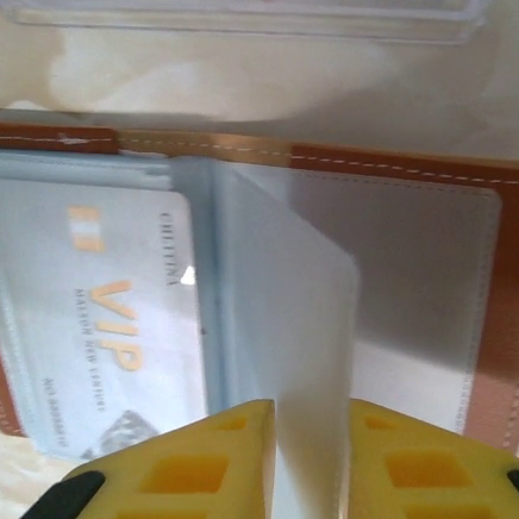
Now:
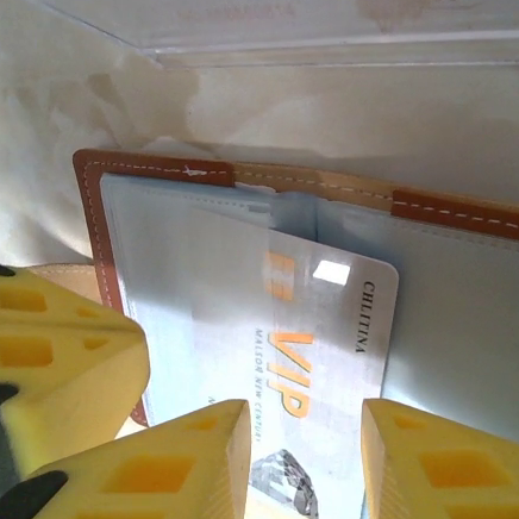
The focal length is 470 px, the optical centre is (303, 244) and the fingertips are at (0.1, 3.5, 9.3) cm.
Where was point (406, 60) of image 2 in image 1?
[283, 30]
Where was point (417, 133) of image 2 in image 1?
[296, 99]
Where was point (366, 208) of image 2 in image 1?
[263, 166]
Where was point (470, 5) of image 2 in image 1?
out of view
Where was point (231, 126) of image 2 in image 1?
[103, 91]
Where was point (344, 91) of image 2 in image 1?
[222, 58]
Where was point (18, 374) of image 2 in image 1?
out of view
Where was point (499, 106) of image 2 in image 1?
[363, 76]
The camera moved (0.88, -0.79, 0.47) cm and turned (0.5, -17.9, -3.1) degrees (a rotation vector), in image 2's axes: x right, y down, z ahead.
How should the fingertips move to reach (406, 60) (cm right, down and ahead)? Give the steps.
Same point in image 1: (283, 30)
Lens distortion: small
Without the rotation = (283, 30) rotated by (-0.5, 17.9, 3.1) degrees = (445, 30)
Shift in x = 445 - 406 = 39 px
Pixels from centre = 445 - 303 = 142 px
Depth = (focal length · move right - pixels from centre · move ahead) / shift = (470 · 0.88 - 142 · 0.47) / 39 = (413.6 - 66.74) / 39 = 346.86 / 39 = 8.9 cm
Right of the camera = (x - centre x) · depth / focal length = (406 - 303) · 8.9 / 470 = 2.0 cm
Down from the camera = (y - centre y) · depth / focal length = (60 - 244) · 8.9 / 470 = -3.5 cm
Offset = (right, down, depth) - fingertips = (2.0, -3.5, 8.9) - (0.1, 3.5, 9.3) = (1.9, -7.0, -0.4) cm
Between the fingers? no
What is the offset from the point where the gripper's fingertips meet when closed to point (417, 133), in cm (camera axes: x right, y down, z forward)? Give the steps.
Same point in image 1: (296, 99)
Lens distortion: small
Without the rotation = (296, 99) rotated by (-0.5, 17.9, 3.1) degrees = (455, 101)
Shift in x = 455 - 417 = 38 px
Pixels from centre = 455 - 303 = 152 px
Depth = (focal length · move right - pixels from centre · move ahead) / shift = (470 · 0.88 - 152 · 0.47) / 38 = (413.6 - 71.44) / 38 = 342.16 / 38 = 9.0 cm
Right of the camera = (x - centre x) · depth / focal length = (417 - 303) · 9.0 / 470 = 2.2 cm
Down from the camera = (y - centre y) · depth / focal length = (133 - 244) · 9.0 / 470 = -2.1 cm
Offset = (right, down, depth) - fingertips = (2.2, -2.1, 9.0) - (0.1, 3.5, 9.3) = (2.1, -5.6, -0.3) cm
Between the fingers? no
